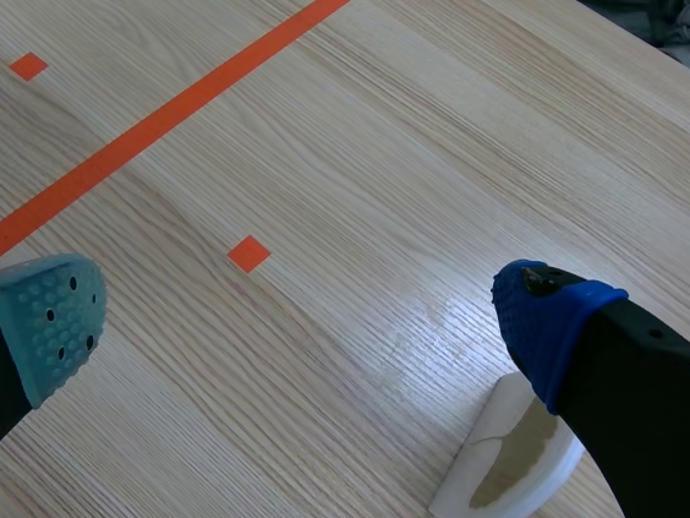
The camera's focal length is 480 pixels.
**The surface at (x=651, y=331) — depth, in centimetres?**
It's roughly 7.8 centimetres from the lens.

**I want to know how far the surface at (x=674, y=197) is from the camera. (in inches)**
Its depth is about 14.3 inches.

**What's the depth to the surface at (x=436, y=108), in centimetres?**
The camera is 37.1 centimetres from the surface at (x=436, y=108).

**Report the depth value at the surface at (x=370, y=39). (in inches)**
15.5 inches, roughly.

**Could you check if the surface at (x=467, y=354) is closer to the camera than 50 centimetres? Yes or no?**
Yes.

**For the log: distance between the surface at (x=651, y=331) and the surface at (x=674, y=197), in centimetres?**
Looks like 35.5 centimetres.

